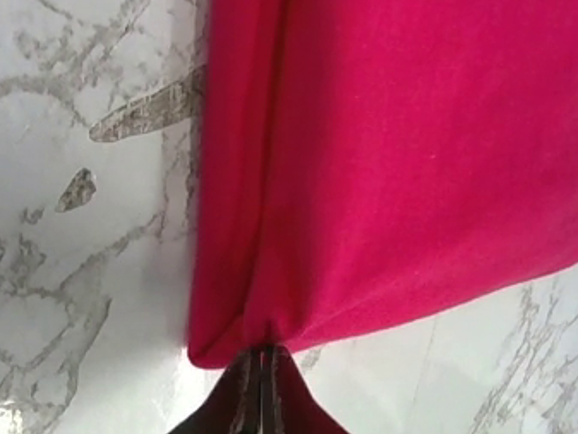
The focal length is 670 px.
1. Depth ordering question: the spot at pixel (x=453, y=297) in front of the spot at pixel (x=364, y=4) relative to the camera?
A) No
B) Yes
A
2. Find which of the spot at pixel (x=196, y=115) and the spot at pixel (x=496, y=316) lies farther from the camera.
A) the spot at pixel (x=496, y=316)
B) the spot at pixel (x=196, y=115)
A
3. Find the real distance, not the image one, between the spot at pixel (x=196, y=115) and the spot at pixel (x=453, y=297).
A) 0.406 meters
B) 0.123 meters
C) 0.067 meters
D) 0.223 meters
B
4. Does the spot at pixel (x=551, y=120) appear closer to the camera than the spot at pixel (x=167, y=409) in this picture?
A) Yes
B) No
B
